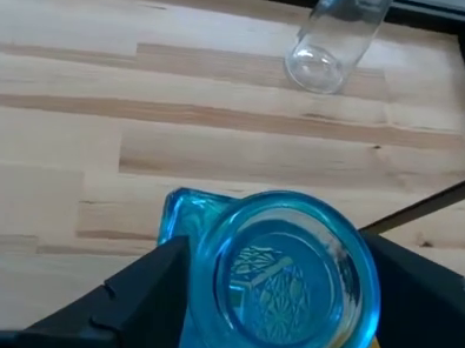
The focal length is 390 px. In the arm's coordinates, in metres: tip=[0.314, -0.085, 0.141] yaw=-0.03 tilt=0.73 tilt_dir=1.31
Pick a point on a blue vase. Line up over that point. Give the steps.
Blue vase: pixel (284, 313)
Spot straight below the gripper: (275, 250)
Error right in the image ~ -0.001 m
Error up in the image ~ -0.017 m
Image right, in the arm's axes = (cos(yaw), sin(yaw)) = (cos(-0.03), sin(-0.03)) = (1.000, -0.030)
Image up, in the arm's axes = (-sin(yaw), cos(yaw)) = (0.030, 1.000)
Move = error right * image right + error up * image up = -0.001 * (1.000, -0.030) + (-0.017) * (0.030, 1.000) = (-0.002, -0.017) m
Target = tip + move = (0.314, -0.085) + (-0.002, -0.017) = (0.312, -0.102) m
Distance to move = sqrt((-0.002)**2 + (-0.017)**2) = 0.017 m
Lined up already (within 0.02 m)? 0.017 < 0.02, so yes
